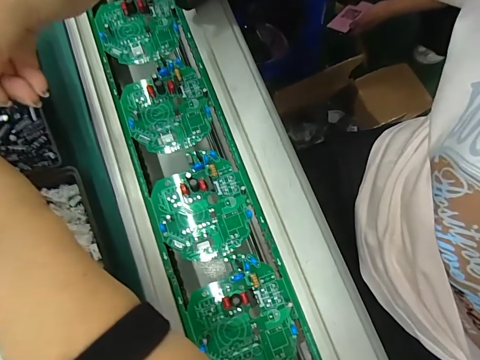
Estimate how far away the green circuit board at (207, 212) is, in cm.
27.0
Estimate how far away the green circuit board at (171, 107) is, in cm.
29.5
